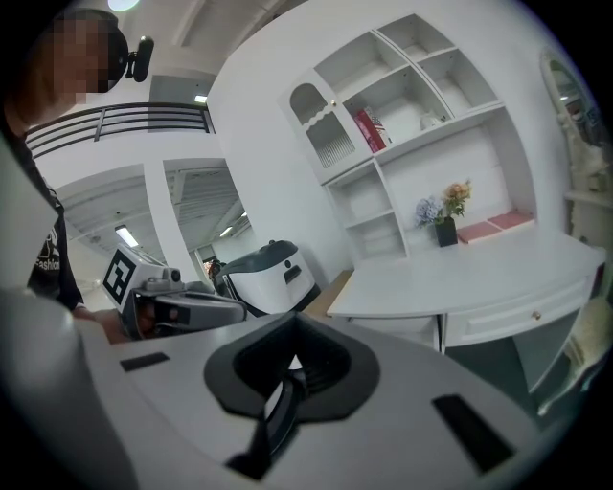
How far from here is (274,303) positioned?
0.815m

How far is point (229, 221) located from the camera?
4.876 metres

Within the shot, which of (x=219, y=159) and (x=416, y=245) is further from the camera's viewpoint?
(x=219, y=159)

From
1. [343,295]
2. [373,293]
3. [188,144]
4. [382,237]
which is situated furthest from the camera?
[188,144]

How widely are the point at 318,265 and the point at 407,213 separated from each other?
0.804 metres

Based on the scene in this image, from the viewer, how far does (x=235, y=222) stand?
4996mm

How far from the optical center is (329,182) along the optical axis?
2.350ft

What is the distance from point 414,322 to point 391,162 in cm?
81.9

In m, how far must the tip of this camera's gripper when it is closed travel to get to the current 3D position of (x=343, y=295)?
0.550

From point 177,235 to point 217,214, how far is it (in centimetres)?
342.1

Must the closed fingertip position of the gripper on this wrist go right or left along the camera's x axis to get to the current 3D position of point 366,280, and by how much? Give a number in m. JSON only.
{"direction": "right", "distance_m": 0.306}

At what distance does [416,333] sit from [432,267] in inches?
10.36

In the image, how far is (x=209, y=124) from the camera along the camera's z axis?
5.242 feet

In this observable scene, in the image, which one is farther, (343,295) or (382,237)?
(382,237)

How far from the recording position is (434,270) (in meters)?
0.428

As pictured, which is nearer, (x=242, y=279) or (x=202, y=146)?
(x=242, y=279)

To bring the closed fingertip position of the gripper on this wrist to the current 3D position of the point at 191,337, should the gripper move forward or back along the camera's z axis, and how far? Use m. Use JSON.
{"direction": "back", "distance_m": 0.045}

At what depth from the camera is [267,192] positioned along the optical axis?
1355 millimetres

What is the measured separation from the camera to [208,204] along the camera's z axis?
3.097 meters

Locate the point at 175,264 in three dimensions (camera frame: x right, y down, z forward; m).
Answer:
(-1.087, 0.175, 1.018)

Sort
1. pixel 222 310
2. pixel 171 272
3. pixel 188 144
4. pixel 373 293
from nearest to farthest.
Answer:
pixel 222 310, pixel 171 272, pixel 373 293, pixel 188 144

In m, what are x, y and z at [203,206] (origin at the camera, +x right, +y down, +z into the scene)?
(-2.361, -0.933, 3.060)

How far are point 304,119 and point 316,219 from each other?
2.289ft

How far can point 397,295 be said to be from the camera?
423 millimetres

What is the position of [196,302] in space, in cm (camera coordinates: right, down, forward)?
(-10.9, 6.2, 12.7)

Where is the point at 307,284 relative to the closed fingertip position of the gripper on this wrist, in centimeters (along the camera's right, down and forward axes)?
(5.7, 23.7, 91.2)

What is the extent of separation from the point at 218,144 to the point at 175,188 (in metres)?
1.011
